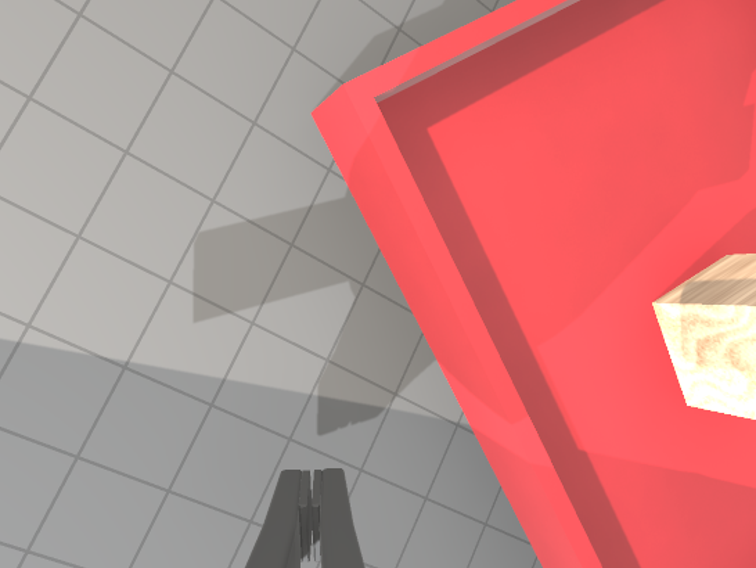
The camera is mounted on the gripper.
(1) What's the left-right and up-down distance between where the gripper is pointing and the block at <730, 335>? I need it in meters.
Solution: 0.149 m to the right and 0.026 m up.
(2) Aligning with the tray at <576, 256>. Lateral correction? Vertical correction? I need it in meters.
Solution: 0.098 m to the right and 0.052 m up.
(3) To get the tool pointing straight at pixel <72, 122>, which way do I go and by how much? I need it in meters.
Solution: 0.067 m to the left and 0.099 m up.
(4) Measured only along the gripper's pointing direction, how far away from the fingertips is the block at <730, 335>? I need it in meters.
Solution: ~0.060 m.
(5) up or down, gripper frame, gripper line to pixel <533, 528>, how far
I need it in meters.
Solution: 0.041 m down.
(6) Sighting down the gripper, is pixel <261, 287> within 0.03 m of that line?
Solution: Nope.
